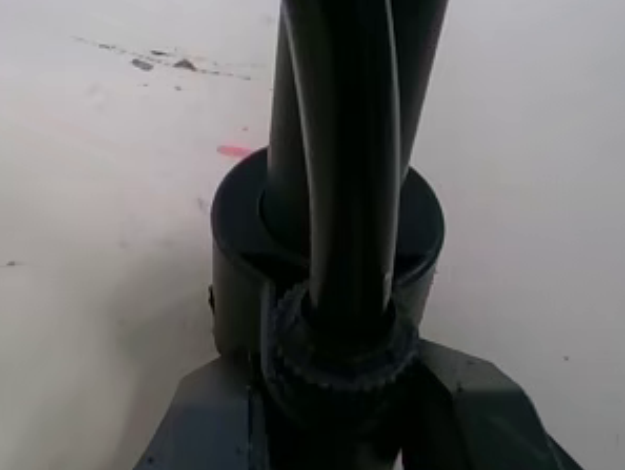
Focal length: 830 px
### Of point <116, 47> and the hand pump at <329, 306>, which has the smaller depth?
hand pump at <329, 306>

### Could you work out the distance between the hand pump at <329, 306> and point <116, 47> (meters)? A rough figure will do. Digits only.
0.09

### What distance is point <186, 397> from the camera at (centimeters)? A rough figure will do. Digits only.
8

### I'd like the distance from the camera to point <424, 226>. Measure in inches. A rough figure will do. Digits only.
4

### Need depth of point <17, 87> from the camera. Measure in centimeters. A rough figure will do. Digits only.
14

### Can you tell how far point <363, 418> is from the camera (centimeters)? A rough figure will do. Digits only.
8

